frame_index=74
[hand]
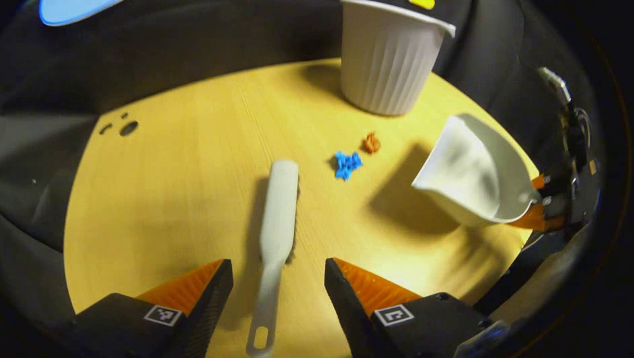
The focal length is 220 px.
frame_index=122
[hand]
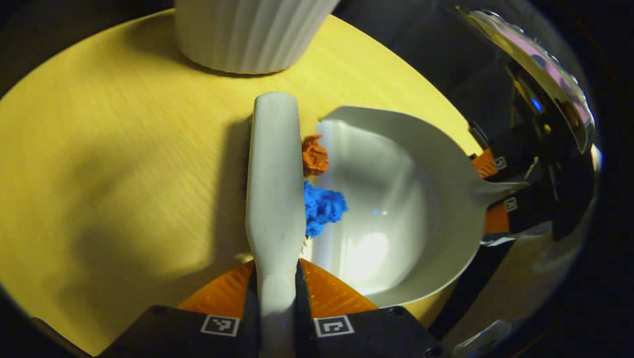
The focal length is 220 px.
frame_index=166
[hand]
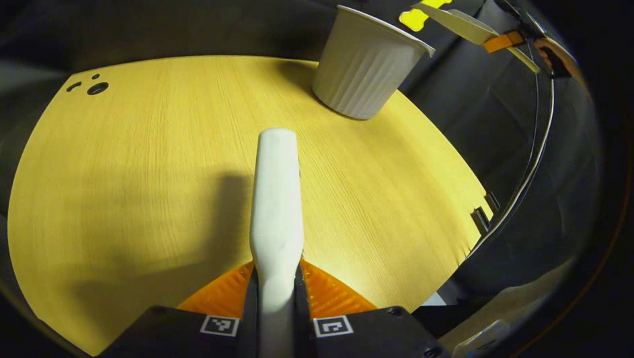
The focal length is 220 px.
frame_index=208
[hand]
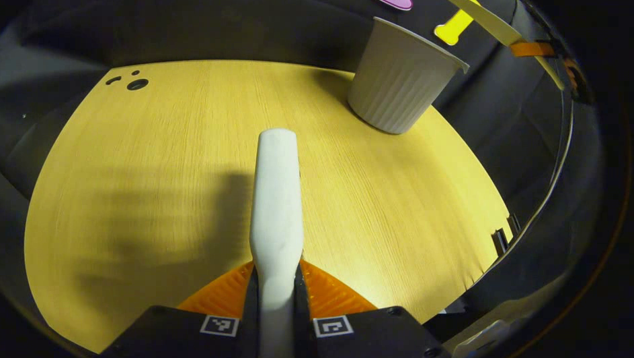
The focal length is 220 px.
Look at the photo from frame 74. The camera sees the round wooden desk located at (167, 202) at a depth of 278 mm.
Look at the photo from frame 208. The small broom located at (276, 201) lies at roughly 139 mm from the camera.
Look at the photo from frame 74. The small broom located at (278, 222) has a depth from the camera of 215 mm.
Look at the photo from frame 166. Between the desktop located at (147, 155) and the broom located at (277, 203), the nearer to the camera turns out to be the broom.
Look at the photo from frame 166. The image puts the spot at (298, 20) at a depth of 374 mm.
